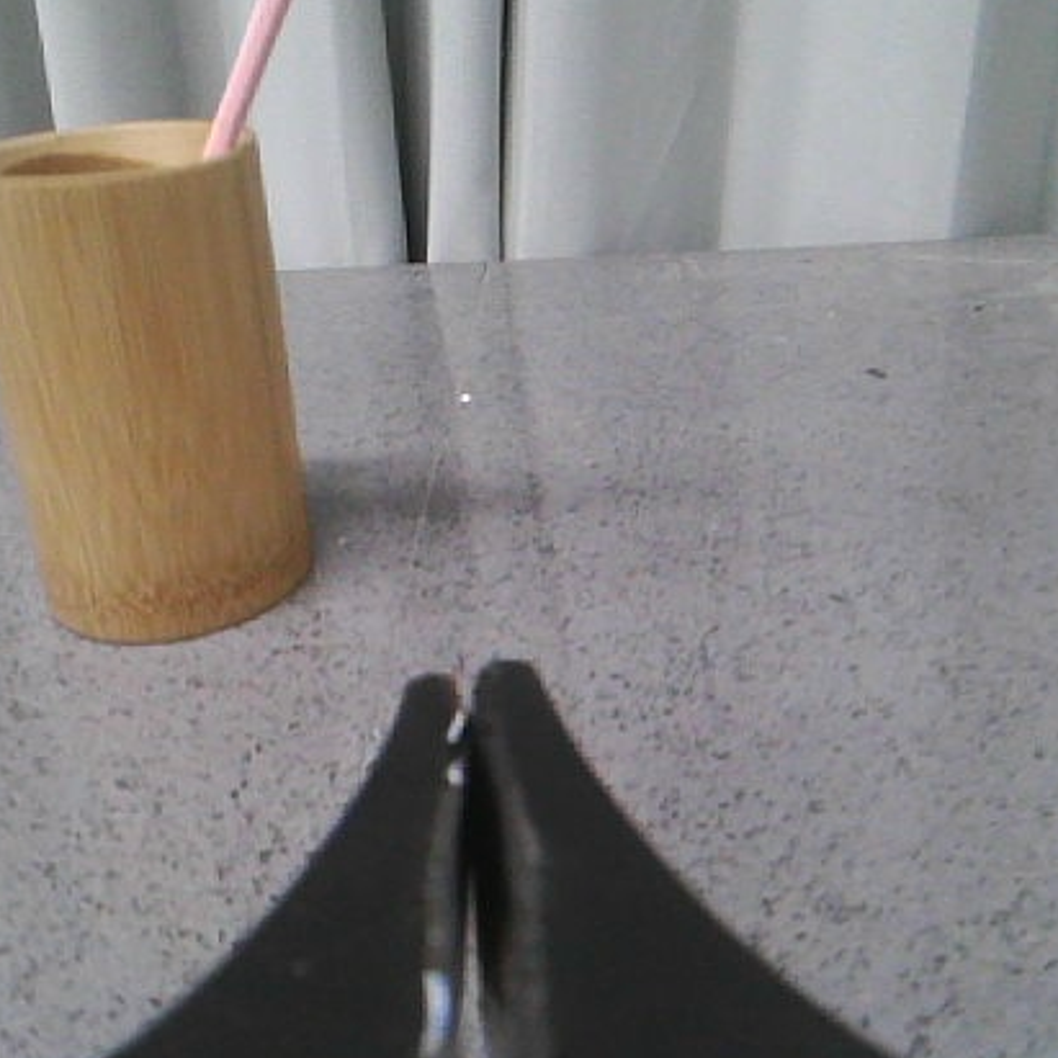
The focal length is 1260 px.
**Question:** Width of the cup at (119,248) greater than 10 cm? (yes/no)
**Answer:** no

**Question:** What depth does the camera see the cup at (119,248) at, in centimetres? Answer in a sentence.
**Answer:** The estimated depth of the cup at (119,248) from the camera is 30.5 cm.

